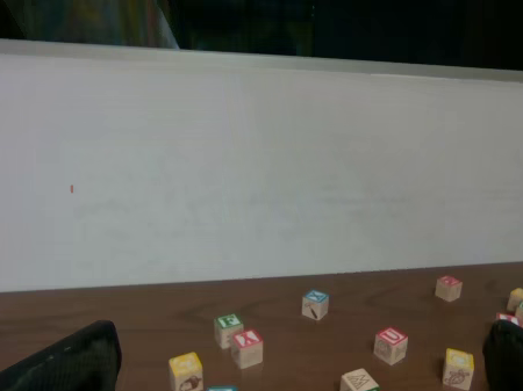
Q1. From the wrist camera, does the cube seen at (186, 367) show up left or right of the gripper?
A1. left

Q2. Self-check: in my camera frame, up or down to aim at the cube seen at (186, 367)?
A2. down

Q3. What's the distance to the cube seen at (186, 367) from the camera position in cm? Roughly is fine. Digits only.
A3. 41

